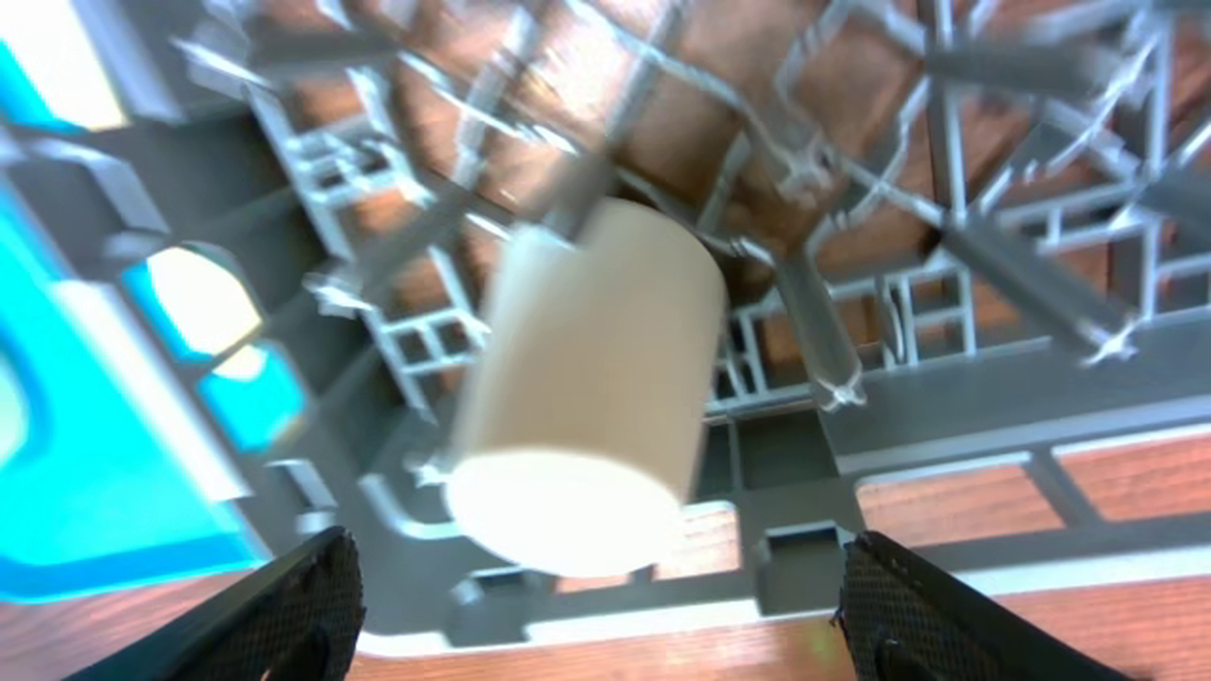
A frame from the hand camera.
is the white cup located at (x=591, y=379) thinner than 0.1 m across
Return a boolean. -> True
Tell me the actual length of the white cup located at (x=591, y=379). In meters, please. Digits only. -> 0.101
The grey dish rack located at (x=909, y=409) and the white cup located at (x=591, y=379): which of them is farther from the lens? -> grey dish rack
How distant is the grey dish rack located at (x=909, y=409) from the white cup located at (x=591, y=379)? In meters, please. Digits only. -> 0.121
